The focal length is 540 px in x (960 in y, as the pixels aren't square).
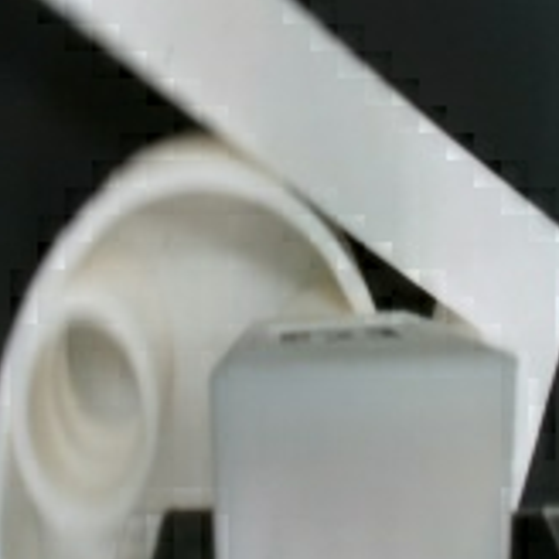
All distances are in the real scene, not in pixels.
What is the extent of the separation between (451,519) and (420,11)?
0.097 m

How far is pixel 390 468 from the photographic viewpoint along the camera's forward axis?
2.92 inches

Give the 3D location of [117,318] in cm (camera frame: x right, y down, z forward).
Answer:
(-4.3, 0.6, 14.7)

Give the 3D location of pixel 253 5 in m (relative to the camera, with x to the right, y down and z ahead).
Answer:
(-0.005, -0.033, 0.117)

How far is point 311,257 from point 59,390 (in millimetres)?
70

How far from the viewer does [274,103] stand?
0.393ft

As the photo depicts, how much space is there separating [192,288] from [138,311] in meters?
0.015

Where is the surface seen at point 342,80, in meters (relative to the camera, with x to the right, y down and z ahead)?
(0.014, -0.025, 0.120)

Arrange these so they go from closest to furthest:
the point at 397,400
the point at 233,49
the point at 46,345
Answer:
the point at 397,400 → the point at 233,49 → the point at 46,345

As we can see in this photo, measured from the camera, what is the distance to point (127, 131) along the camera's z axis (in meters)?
0.150

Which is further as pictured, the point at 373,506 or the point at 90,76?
the point at 90,76

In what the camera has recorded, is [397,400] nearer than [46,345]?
Yes

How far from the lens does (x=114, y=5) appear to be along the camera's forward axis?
0.116 m

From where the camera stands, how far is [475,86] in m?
0.152

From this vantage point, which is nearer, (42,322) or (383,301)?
(42,322)

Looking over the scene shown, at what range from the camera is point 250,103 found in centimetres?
12.0

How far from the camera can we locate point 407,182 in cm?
12.4

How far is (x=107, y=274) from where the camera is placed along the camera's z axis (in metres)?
0.145

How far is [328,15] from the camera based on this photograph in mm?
148

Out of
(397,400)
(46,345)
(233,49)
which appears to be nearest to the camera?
(397,400)

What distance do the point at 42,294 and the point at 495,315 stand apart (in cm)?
10.7

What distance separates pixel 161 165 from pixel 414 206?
58mm
